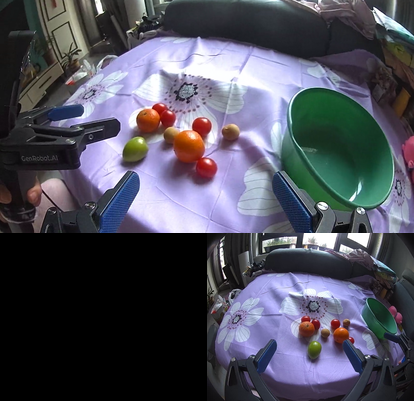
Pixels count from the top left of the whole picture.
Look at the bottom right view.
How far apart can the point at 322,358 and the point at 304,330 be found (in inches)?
3.33

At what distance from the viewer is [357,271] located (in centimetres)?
52.9

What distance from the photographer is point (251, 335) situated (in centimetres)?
18.0

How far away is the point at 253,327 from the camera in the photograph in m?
0.201

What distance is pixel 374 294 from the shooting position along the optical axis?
20.57 inches

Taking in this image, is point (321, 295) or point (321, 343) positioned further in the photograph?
point (321, 295)

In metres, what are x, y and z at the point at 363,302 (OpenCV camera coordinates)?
(0.294, -0.084, 0.369)

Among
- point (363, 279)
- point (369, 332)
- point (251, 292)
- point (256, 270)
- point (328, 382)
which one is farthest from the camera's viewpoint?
point (363, 279)

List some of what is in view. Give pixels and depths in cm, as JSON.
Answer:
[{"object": "green fruit", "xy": [314, 349], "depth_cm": 16.9}]

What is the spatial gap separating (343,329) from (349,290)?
35.8cm

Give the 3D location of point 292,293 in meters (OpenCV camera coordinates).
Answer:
(-0.073, -0.093, 0.292)

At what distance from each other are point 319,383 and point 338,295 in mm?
386

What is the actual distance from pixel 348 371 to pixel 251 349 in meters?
0.243

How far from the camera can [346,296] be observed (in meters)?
0.389

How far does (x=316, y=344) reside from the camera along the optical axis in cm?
17.8

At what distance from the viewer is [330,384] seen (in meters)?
0.117

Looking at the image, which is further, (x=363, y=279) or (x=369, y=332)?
(x=363, y=279)

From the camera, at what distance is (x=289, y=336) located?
193 mm
